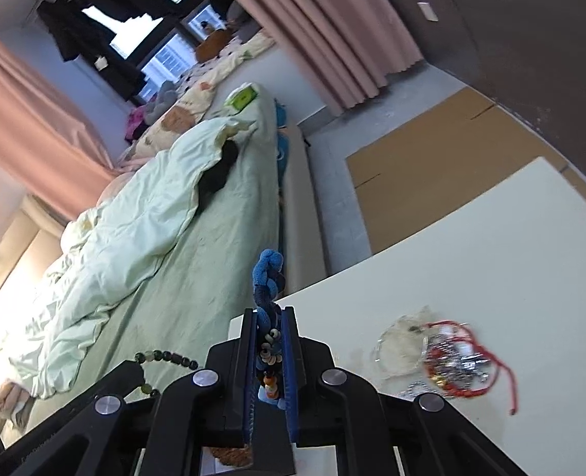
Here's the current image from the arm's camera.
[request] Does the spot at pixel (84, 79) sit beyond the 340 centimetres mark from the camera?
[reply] No.
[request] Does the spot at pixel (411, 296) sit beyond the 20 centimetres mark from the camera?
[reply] Yes.
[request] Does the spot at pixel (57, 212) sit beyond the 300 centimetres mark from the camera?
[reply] No.
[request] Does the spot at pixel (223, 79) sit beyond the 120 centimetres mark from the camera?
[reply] Yes.
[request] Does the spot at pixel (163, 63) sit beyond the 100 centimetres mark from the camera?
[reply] Yes.
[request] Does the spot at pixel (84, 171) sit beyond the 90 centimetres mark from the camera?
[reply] Yes.
